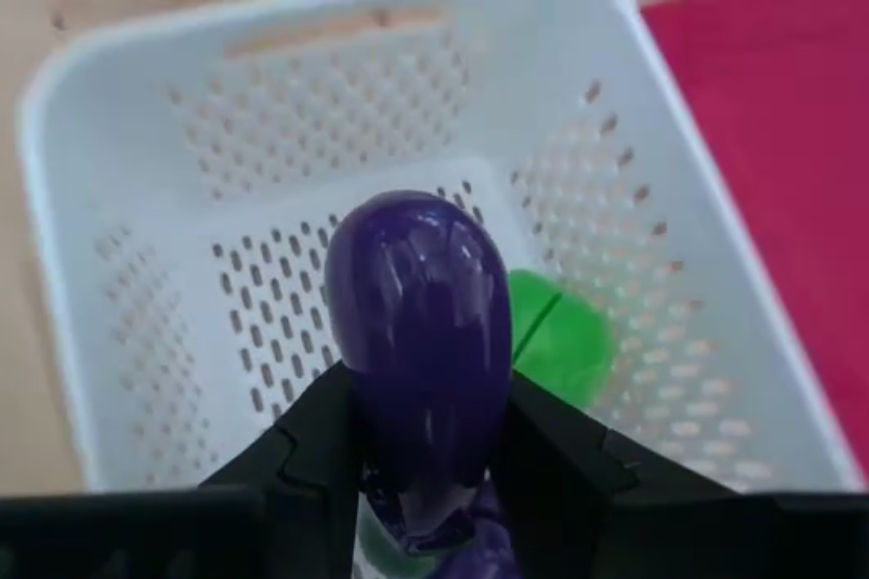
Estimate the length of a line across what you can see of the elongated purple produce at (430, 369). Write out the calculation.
Physical size: about 2.3 cm
Opposite edges: (356, 380), (511, 357)
Size in the image = sqrt((511 - 356)^2 + (380 - 357)^2) = 157 px
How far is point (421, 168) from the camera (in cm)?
20.4
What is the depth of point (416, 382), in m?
0.07
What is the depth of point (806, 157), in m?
0.21
